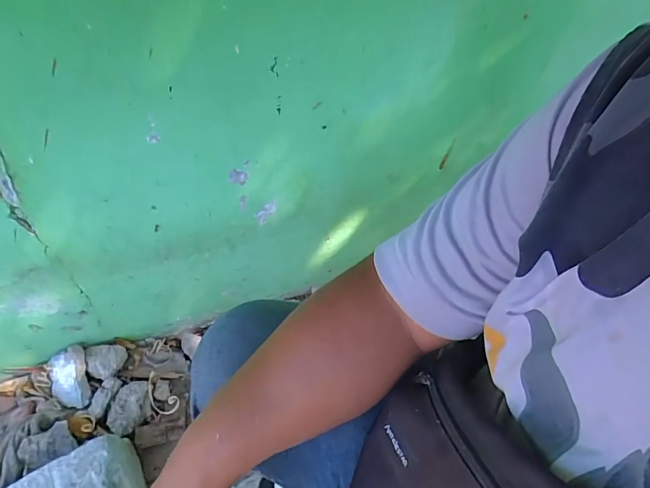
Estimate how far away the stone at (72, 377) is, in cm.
78.3
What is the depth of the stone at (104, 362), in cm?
80.9
